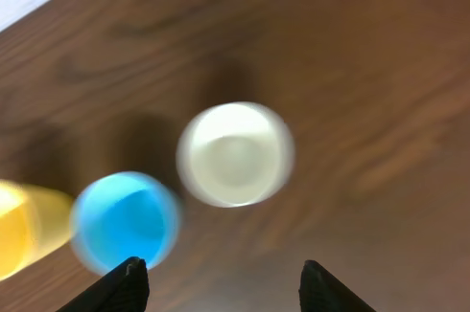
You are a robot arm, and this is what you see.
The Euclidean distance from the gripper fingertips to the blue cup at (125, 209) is 9.1 inches.
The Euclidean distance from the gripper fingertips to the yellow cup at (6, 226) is 9.8 inches.
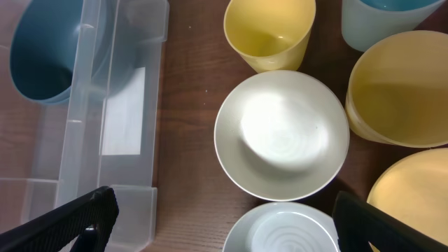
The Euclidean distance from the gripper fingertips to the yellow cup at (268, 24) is 8.4 inches.
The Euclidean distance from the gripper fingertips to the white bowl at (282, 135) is 6.5 inches.
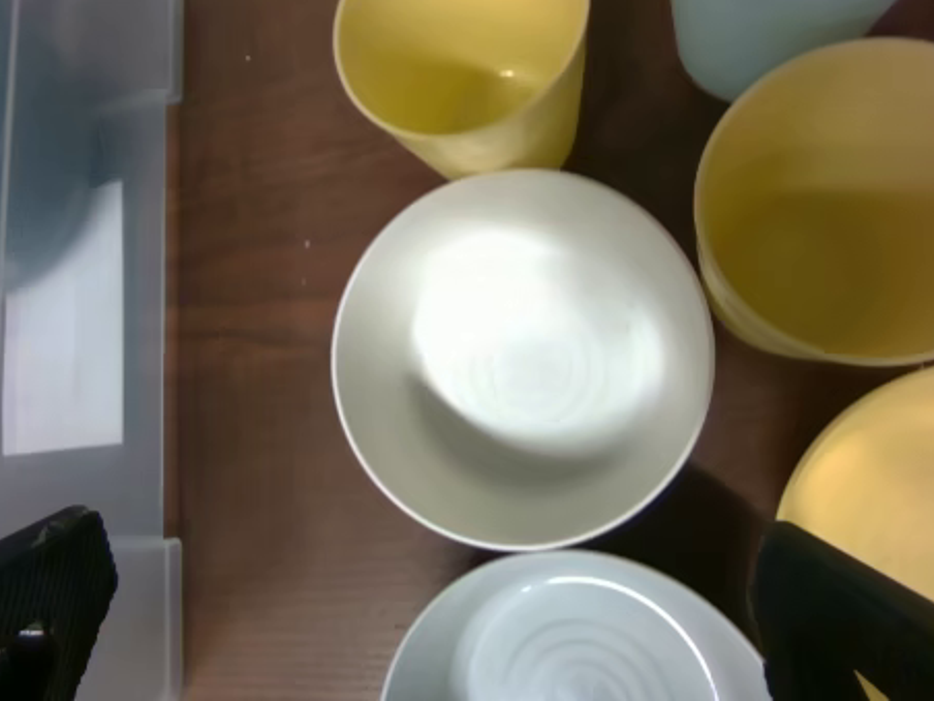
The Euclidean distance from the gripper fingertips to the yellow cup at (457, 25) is 8.0 inches.
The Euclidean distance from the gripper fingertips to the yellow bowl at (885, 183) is 7.2 inches.
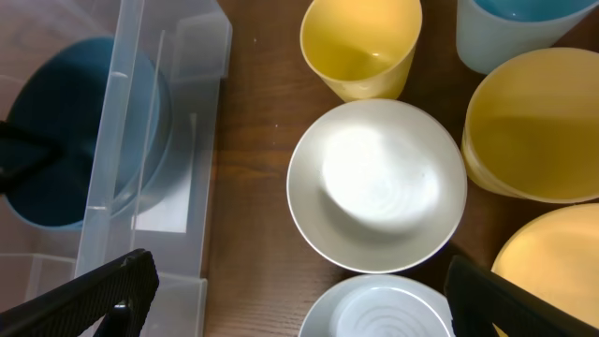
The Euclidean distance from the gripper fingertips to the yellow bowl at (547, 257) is 7.9 inches.
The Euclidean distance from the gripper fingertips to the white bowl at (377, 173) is 6.7 inches.
